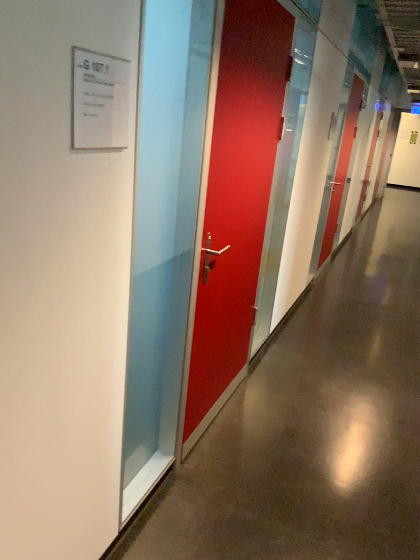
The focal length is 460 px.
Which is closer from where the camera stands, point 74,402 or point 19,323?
point 19,323

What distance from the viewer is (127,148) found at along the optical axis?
1.23 metres

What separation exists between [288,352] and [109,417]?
2152 mm

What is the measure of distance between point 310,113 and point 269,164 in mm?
1069

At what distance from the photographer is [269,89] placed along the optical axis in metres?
2.27

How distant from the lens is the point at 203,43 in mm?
1613

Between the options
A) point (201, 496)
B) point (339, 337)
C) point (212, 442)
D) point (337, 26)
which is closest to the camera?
point (201, 496)

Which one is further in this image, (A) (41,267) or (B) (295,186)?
(B) (295,186)

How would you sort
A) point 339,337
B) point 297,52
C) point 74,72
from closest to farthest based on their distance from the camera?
point 74,72 → point 297,52 → point 339,337

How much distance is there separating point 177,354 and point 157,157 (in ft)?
2.74

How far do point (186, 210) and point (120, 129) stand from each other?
2.17 ft

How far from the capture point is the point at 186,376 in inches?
81.3

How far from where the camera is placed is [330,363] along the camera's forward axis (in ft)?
11.0

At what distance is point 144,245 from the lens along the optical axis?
166 cm

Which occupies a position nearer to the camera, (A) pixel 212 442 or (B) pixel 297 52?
(A) pixel 212 442

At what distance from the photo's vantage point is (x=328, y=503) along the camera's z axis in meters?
2.09

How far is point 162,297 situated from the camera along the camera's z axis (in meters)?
1.85

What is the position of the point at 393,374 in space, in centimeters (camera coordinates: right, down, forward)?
(130, 71, 328)

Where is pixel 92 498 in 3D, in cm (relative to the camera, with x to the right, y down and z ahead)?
(-38, 73, 151)

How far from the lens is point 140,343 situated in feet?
6.05

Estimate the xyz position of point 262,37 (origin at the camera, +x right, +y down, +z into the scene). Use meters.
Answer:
(0.23, -1.03, 2.01)

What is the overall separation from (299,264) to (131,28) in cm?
324

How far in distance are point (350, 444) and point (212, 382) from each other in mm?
812
